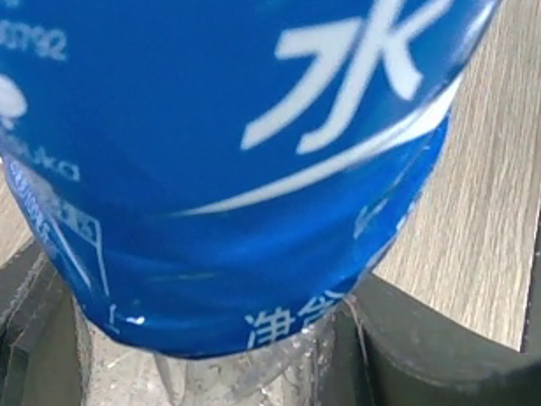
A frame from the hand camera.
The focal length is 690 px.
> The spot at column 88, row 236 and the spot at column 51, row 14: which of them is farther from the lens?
As for the spot at column 88, row 236 and the spot at column 51, row 14, the farther away is the spot at column 88, row 236.
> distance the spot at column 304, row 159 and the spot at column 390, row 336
Straight-line distance, the spot at column 304, row 159 to the spot at column 390, row 336: 3 cm.
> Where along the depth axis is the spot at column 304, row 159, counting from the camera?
The estimated depth of the spot at column 304, row 159 from the camera is 6 cm.
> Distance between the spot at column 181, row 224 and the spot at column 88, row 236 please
The estimated distance from the spot at column 88, row 236 to the spot at column 181, row 224 is 1 cm.
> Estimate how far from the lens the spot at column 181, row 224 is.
The camera sees the spot at column 181, row 224 at a depth of 6 cm.
